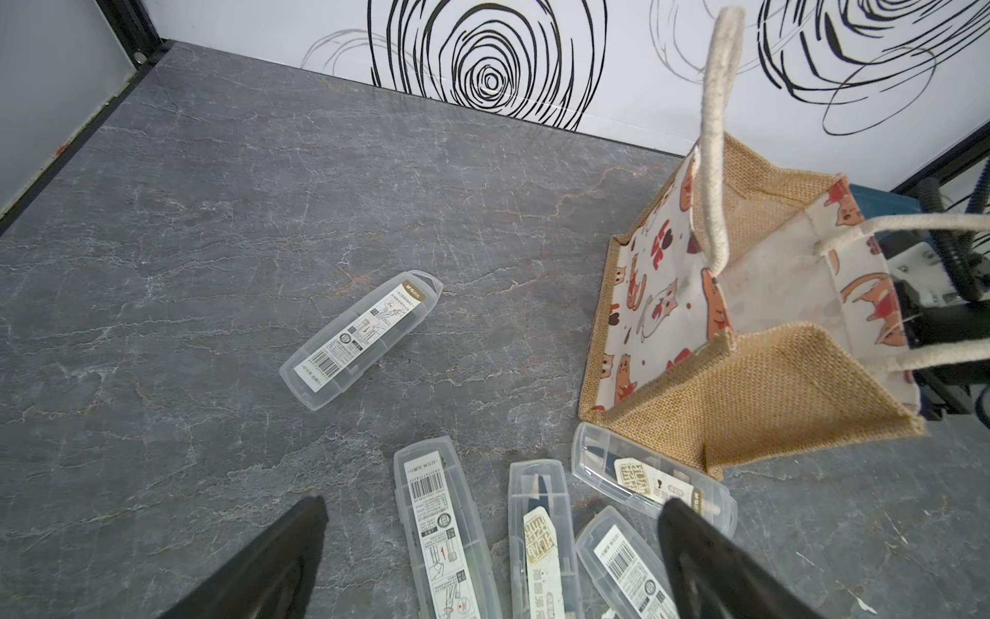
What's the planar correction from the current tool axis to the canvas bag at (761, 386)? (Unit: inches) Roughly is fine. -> Right: 7 in, then down: 2 in.
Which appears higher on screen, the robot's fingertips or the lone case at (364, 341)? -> The lone case at (364, 341).
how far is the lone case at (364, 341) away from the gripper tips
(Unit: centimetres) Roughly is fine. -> Approx. 20 cm.
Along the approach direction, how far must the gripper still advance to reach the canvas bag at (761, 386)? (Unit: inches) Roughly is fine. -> Approx. 5 in.
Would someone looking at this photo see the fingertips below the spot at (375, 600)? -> No.
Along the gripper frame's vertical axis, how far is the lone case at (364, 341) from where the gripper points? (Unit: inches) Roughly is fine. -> Down: 2 in.
